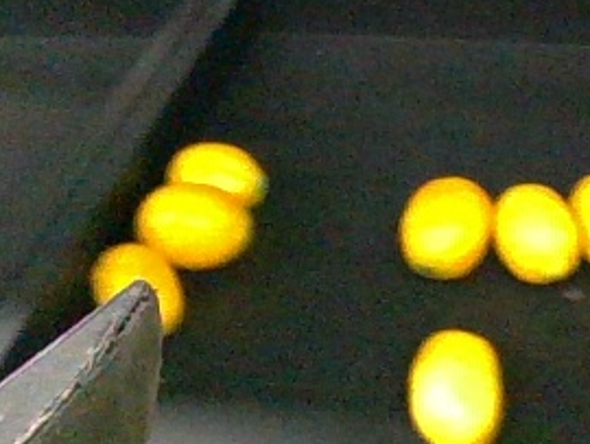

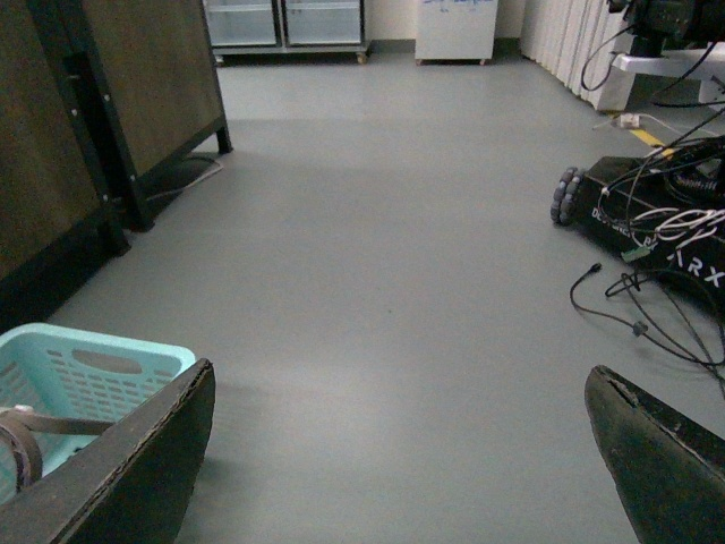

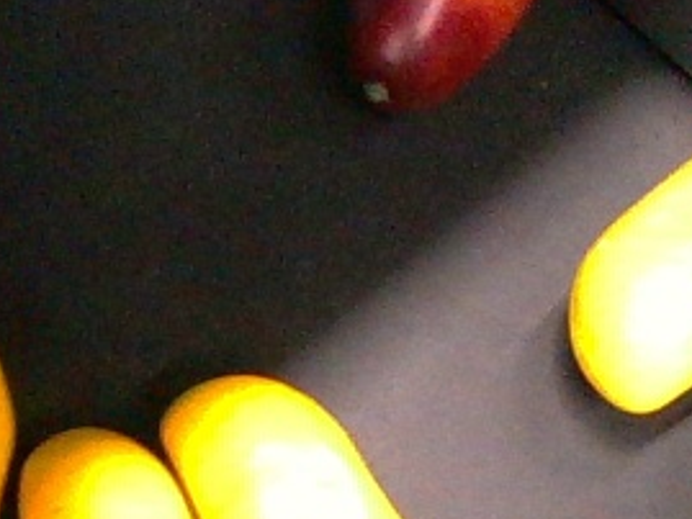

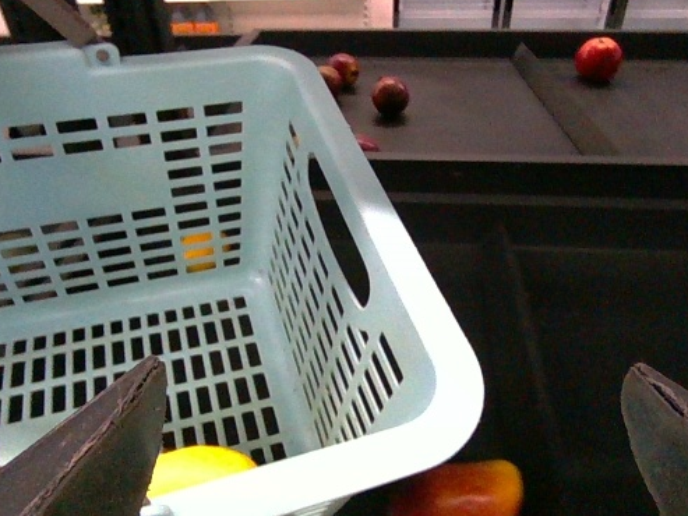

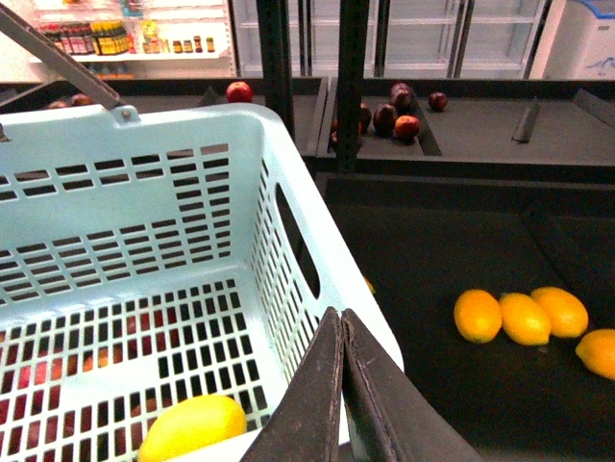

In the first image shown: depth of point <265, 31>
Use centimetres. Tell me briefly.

Point <265, 31> appears at a camera distance of 97.6 cm.

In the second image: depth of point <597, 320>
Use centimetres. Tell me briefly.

The z-distance from the camera to point <597, 320> is 88.2 cm.

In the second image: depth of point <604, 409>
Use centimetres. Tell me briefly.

The z-distance from the camera to point <604, 409> is 9.2 cm.

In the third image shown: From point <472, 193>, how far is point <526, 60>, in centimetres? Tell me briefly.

The estimated distance from point <526, 60> to point <472, 193> is 6.6 cm.

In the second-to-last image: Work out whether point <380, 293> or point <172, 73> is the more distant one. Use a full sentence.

Out of point <380, 293> and point <172, 73>, the one further from the camera is point <172, 73>.

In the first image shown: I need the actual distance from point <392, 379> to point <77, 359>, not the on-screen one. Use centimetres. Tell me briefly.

The estimated distance from point <77, 359> to point <392, 379> is 53.7 cm.

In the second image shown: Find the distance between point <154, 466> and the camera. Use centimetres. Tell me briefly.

The depth of point <154, 466> is 7.4 cm.

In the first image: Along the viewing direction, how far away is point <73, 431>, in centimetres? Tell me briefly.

Point <73, 431> is at a depth of 8.6 cm.

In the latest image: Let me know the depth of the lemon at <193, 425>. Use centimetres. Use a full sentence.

Along the camera's viewing axis, the lemon at <193, 425> is 27.7 cm out.

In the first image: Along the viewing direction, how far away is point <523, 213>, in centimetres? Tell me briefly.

Point <523, 213> sits 65.2 cm from the camera.

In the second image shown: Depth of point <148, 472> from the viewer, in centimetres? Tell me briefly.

The depth of point <148, 472> is 7.3 cm.

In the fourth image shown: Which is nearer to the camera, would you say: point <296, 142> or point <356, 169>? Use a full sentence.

Between point <296, 142> and point <356, 169>, the one that comes first in depth is point <356, 169>.

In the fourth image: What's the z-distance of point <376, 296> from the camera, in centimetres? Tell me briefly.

The image puts point <376, 296> at a depth of 25.2 cm.

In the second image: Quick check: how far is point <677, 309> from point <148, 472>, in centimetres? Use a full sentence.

A straight line from point <677, 309> to point <148, 472> would be 106.1 cm long.

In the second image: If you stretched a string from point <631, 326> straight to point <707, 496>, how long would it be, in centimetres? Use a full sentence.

A straight line from point <631, 326> to point <707, 496> would be 92.0 cm long.

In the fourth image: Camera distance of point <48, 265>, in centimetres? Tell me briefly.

Point <48, 265> sits 39.9 cm from the camera.

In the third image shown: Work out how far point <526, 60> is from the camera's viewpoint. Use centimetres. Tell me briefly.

In camera coordinates, point <526, 60> has a depth of 43.7 cm.

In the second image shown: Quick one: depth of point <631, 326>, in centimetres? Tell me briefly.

Point <631, 326> is at a depth of 86.1 cm.

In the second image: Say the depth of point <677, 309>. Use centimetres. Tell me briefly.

Point <677, 309> is at a depth of 89.7 cm.

